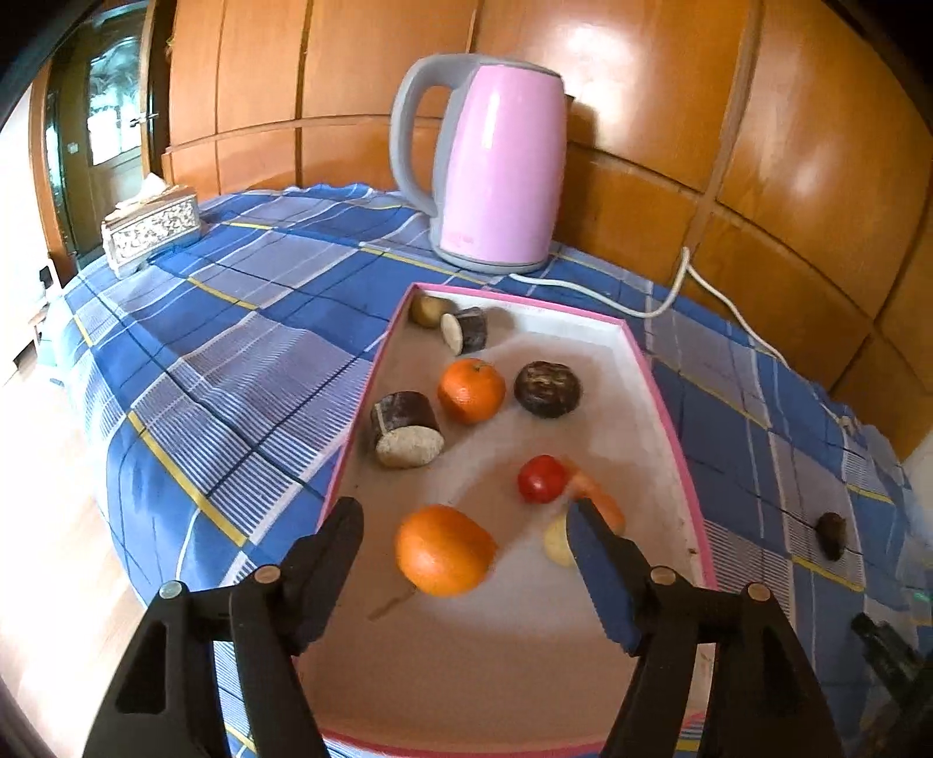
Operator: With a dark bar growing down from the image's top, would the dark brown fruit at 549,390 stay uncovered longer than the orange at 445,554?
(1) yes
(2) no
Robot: 2
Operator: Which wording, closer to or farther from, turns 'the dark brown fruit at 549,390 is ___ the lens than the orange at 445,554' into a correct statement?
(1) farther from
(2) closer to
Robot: 1
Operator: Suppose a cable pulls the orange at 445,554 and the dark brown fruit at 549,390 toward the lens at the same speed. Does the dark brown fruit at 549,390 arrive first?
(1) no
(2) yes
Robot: 1
